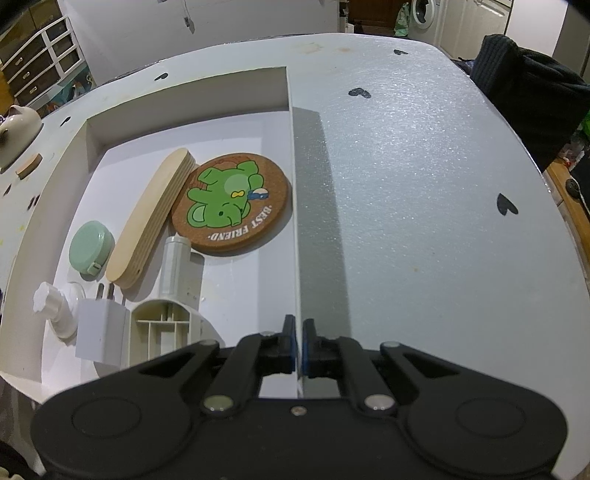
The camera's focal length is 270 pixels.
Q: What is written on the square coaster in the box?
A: The coaster is round, not square; it says "BEST FRIEND".
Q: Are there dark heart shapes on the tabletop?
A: Yes, several of them.
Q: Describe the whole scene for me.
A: A black two-fingered gripper reaches over a pale table dotted with small dark marks. On the left of the table, a shallow white box holds a round coaster with a cartoon on it, a long wooden piece, a small round green item, a charger plug and some white plastic parts. Furniture, a washing machine and dark fabric are visible in the background.
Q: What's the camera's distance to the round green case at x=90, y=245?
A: 0.188m
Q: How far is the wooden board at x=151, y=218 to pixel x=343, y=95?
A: 0.246m
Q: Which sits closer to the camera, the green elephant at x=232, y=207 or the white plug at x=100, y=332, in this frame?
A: the white plug
